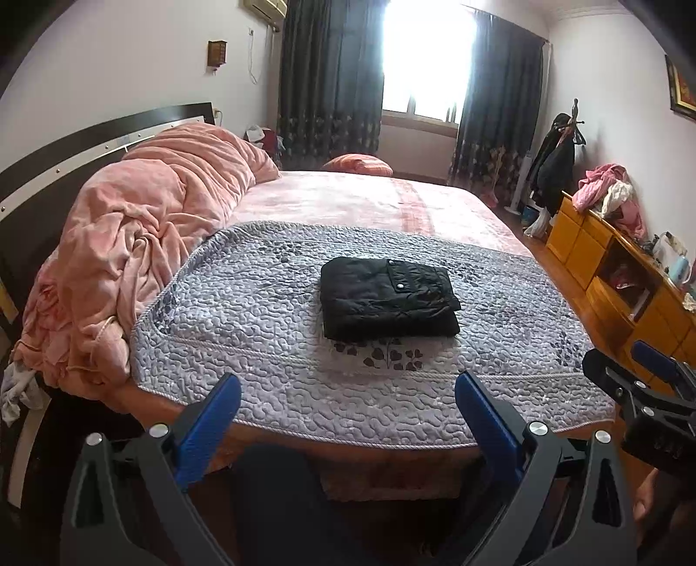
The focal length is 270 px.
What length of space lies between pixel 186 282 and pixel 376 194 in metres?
1.078

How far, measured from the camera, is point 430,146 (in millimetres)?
2953

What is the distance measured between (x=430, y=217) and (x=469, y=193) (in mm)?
777

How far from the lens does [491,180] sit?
120.06 inches

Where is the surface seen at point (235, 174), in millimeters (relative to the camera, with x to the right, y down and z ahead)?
(-540, -590, 1112)

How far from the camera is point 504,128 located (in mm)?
2571

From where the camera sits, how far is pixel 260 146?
7.156 ft

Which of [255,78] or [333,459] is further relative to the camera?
[255,78]

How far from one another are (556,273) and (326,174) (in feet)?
7.006

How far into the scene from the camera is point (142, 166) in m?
0.573

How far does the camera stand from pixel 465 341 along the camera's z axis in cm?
62.2

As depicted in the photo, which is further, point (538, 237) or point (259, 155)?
point (538, 237)

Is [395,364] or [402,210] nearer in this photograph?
[395,364]

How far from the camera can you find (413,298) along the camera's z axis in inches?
23.94

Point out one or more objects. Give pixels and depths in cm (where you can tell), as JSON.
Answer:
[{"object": "crumpled pink blanket", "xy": [143, 227], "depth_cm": 56.4}, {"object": "dark headboard", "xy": [51, 153]}]

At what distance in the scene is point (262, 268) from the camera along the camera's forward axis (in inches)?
30.14

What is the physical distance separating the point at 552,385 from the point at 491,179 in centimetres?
344.3

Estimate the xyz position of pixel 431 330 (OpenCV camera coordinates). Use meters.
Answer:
(0.195, 0.077, 0.604)
